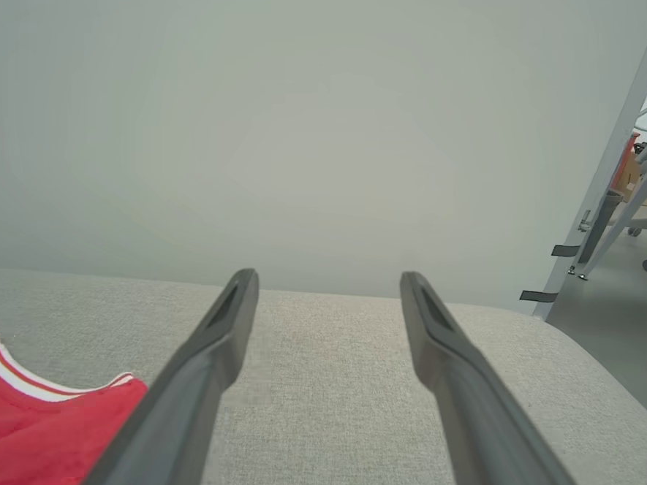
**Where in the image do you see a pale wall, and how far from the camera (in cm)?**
x=289, y=132, 53 centimeters

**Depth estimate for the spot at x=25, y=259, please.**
64 centimeters

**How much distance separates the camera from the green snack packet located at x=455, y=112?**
No green snack packet in view, so I can't say.

